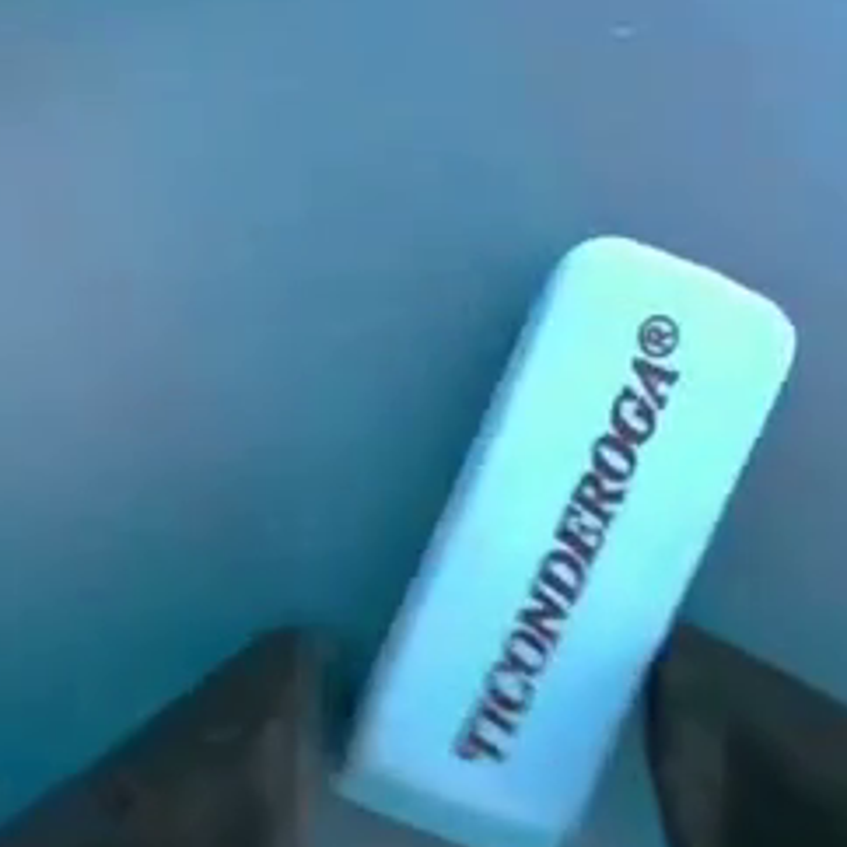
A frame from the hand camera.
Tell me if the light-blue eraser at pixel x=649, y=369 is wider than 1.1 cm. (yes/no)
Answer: yes
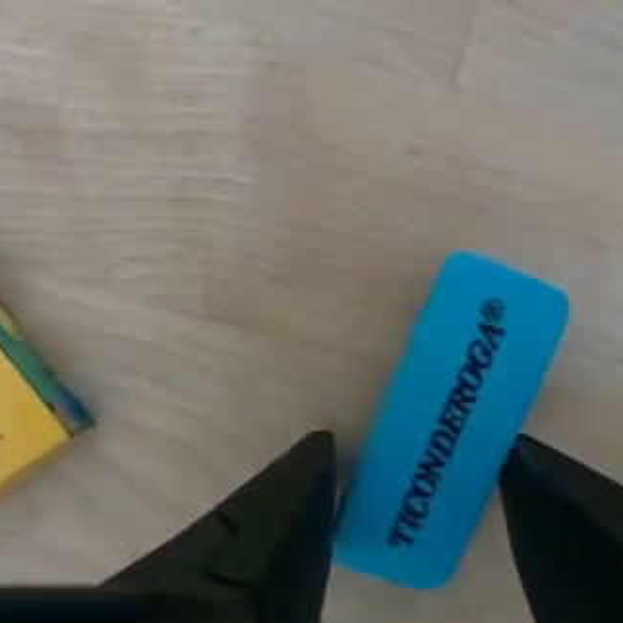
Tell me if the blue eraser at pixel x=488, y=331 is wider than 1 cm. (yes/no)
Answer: yes
